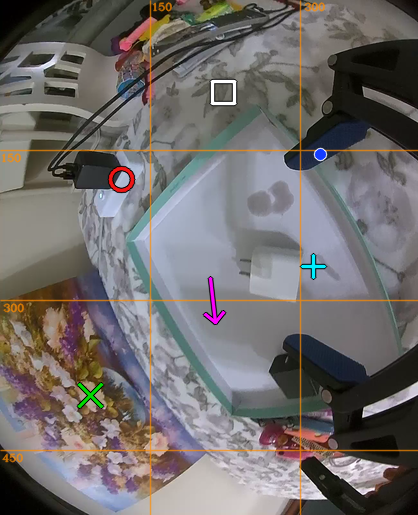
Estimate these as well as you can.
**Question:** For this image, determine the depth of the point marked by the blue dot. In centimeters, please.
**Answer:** The depth is 8.4 cm.

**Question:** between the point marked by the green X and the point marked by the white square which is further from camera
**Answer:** The point marked by the green X is farther.

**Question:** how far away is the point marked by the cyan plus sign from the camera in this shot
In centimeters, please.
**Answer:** Roughly 16.5 cm from the viewpoint.

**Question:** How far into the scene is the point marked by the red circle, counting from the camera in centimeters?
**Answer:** Roughly 24.3 cm from the viewpoint.

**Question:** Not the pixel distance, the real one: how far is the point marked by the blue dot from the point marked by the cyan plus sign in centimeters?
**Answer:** My estimate is 10.6 cm.

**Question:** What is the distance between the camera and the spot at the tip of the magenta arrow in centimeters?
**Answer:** It's about 22.9 cm away.

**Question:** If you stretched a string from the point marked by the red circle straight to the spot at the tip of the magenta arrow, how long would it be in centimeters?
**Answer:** Around 23.7 cm.

